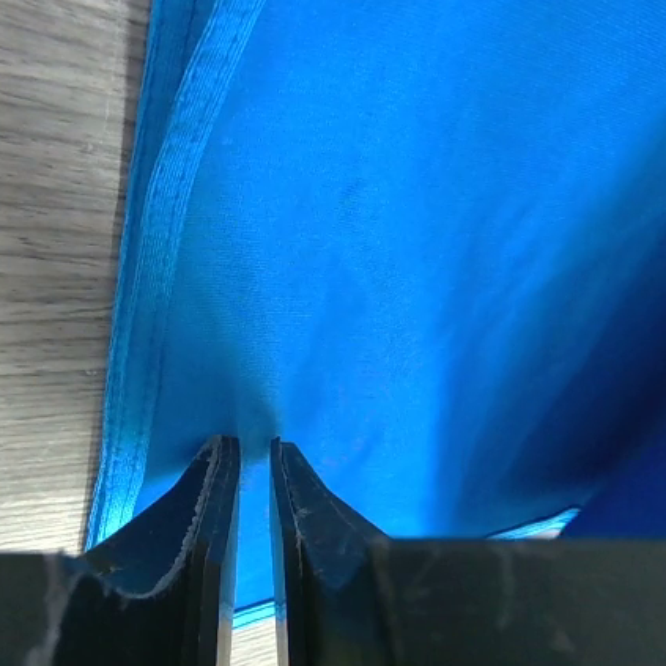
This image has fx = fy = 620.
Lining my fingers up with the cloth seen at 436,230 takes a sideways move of 0.04 meters to the right.
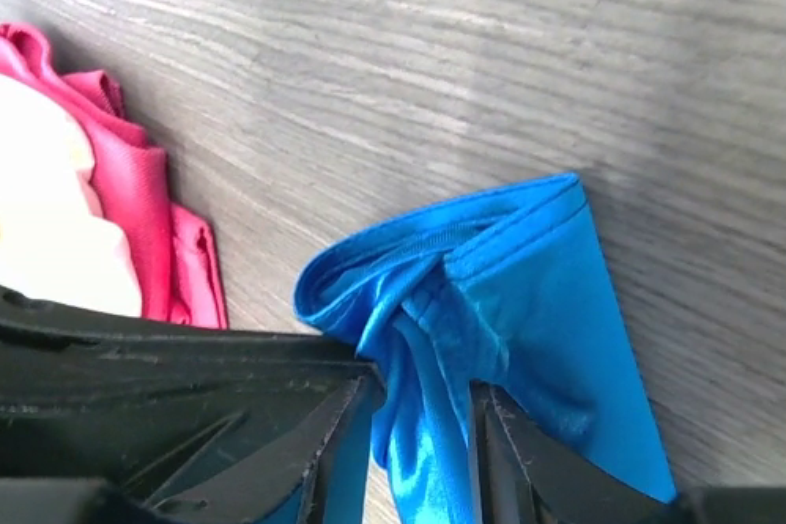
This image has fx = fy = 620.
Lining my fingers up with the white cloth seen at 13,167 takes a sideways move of 0.20 meters to the left.
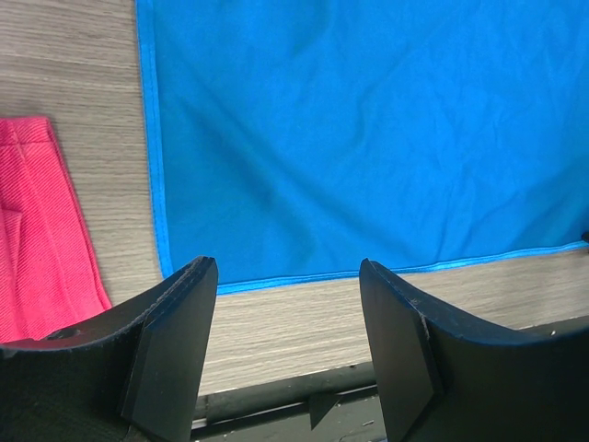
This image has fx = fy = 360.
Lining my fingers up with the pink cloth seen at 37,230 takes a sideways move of 0.14 meters to the left.
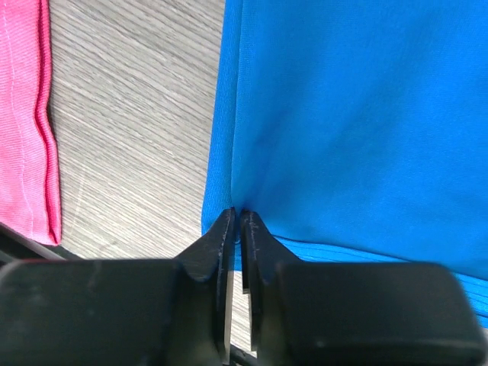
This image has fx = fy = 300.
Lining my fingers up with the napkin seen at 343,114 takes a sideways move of 0.05 meters to the right.
